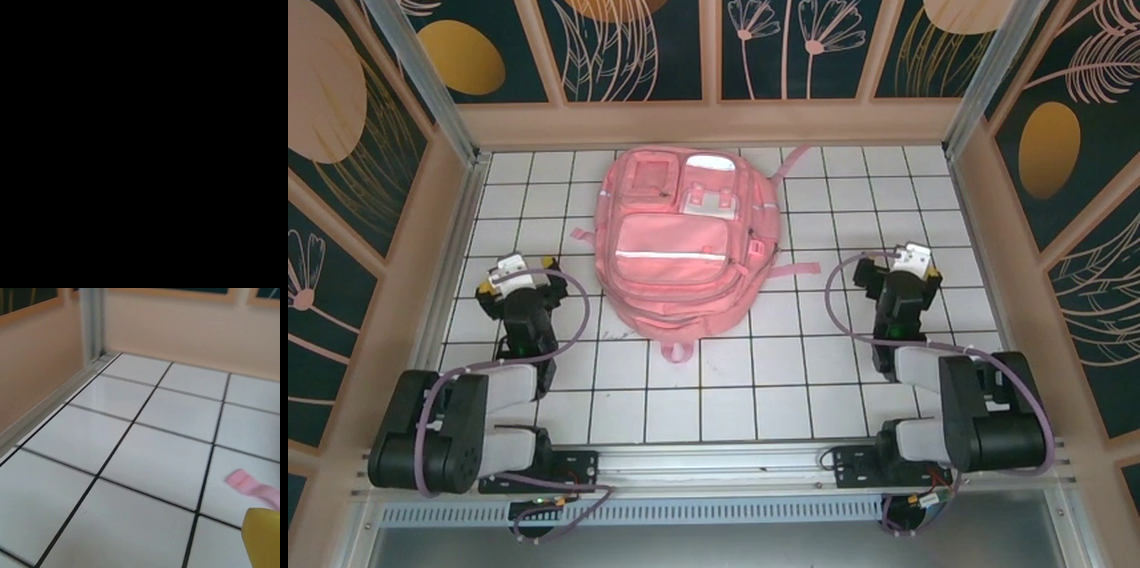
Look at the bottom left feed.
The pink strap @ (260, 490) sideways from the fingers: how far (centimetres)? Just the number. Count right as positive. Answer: 14.1
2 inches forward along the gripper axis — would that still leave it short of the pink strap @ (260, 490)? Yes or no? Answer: yes
